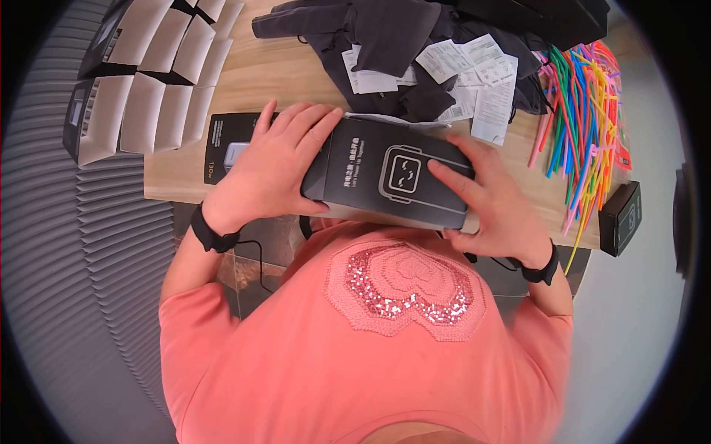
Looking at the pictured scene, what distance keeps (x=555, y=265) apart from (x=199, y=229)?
42.7cm

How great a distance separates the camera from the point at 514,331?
0.228 meters

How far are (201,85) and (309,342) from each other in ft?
1.382

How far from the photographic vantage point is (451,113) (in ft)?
0.870

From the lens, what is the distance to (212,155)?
26.7 cm

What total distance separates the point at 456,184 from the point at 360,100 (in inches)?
6.29

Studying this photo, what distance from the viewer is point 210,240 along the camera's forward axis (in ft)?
0.696

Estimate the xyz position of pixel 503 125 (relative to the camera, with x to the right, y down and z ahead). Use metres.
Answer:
(0.214, -0.130, 0.232)

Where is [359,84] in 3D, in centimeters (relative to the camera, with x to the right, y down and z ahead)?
(1.9, -17.5, 25.4)

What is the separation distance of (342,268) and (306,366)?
0.098 metres

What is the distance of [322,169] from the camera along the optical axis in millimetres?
252

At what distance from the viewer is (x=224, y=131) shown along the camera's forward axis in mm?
259

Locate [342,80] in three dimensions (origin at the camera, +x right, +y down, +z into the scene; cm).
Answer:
(-0.3, -18.8, 26.2)

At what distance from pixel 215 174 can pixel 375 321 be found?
27.0 centimetres

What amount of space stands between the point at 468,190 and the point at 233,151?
0.922 ft

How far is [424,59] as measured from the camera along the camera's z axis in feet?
0.690

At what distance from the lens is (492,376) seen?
13.7 cm

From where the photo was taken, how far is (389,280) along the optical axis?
0.677ft
